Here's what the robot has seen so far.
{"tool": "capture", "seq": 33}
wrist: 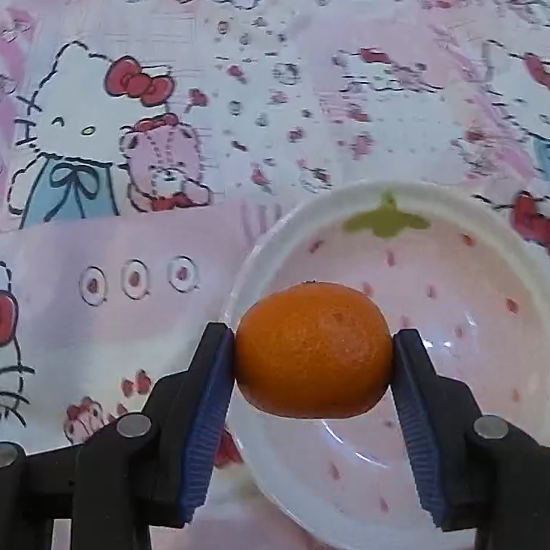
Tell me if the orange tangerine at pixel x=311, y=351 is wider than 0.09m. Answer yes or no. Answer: no
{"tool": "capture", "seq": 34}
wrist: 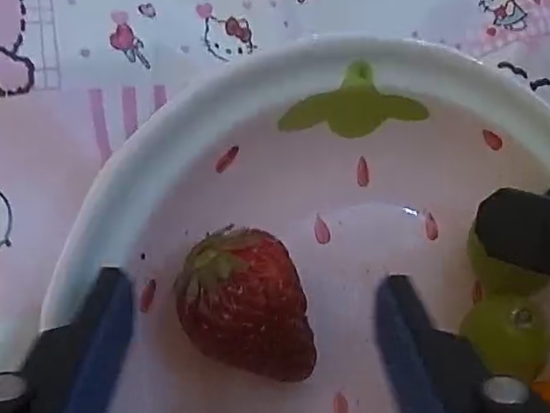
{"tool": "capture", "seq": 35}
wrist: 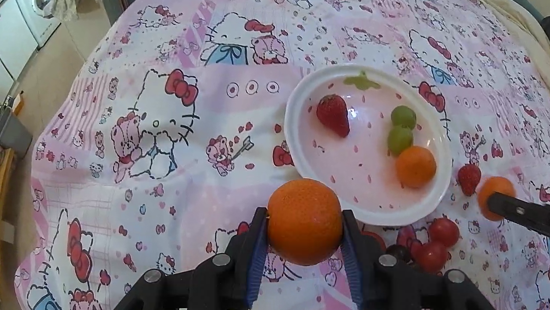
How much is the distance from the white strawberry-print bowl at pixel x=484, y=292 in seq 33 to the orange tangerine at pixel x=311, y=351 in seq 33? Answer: 0.187m
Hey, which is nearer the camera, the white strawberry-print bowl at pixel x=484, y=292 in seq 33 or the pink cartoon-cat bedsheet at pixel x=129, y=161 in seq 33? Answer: the pink cartoon-cat bedsheet
